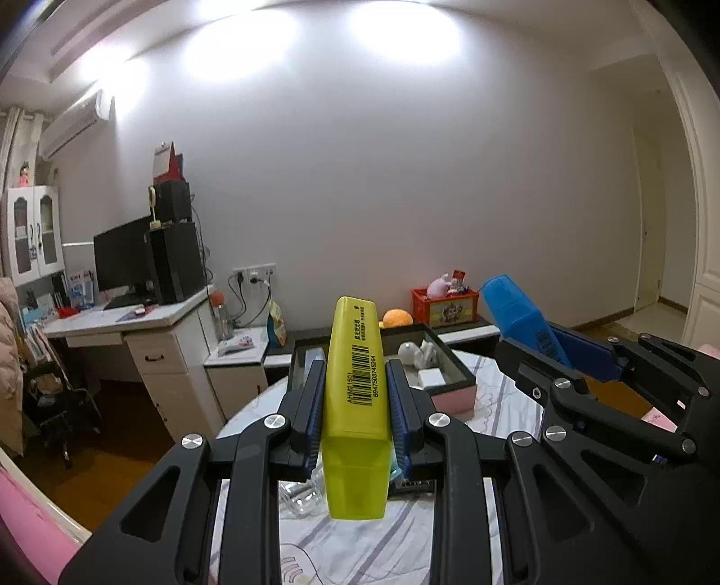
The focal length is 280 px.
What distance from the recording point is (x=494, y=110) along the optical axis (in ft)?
4.253

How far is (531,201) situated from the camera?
1.476 metres

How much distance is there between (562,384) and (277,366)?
1213 mm

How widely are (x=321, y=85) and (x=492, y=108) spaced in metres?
1.057

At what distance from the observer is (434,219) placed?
4.769 ft

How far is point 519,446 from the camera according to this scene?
0.060m

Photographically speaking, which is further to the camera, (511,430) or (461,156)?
(461,156)

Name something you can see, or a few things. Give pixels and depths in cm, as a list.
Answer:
- yellow highlighter (358, 383): 10.4 cm
- blue highlighter (522, 322): 11.9 cm
- round table (509, 405): 35.7 cm

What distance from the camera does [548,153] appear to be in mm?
1391

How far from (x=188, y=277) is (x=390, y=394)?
4.463 ft

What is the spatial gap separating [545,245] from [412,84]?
1353 mm

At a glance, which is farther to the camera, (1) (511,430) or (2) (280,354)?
(2) (280,354)

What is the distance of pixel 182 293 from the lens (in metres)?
1.121

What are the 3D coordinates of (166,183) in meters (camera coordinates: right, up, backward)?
(-0.877, 0.527, -1.001)

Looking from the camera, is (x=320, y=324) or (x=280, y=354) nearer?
(x=280, y=354)

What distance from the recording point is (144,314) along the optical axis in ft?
3.176

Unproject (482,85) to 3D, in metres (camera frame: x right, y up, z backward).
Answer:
(0.819, 1.347, -1.242)

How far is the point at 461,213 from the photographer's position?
1460mm
